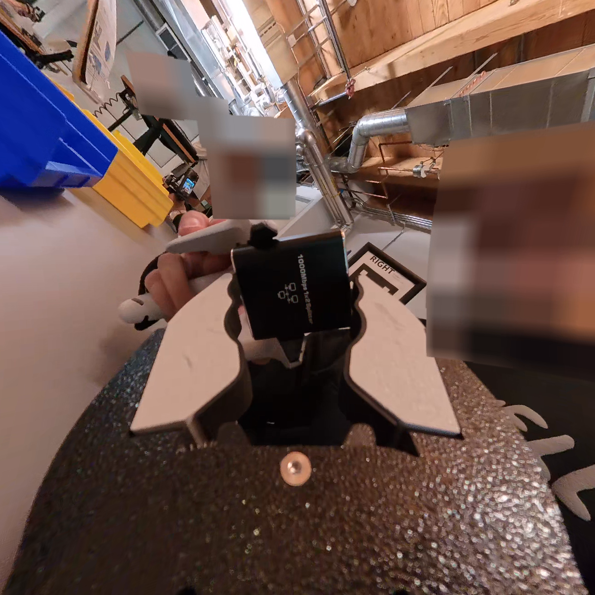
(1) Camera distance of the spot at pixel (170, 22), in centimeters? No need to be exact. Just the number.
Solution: 442
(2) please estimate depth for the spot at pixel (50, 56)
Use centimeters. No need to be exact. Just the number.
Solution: 320
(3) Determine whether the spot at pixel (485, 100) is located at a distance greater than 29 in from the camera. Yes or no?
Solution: yes
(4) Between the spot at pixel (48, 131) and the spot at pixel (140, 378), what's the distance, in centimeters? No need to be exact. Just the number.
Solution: 30
